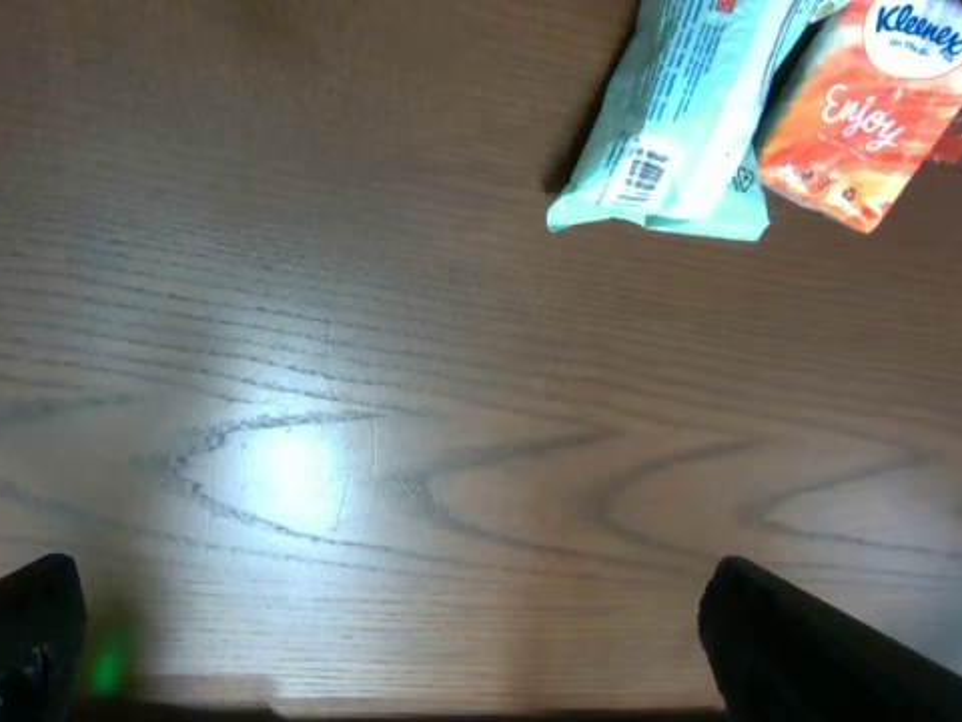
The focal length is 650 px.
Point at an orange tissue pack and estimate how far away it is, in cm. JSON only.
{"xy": [898, 59], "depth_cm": 22.0}
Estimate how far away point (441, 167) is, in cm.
24.9
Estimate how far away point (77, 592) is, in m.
0.097
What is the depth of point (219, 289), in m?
0.255
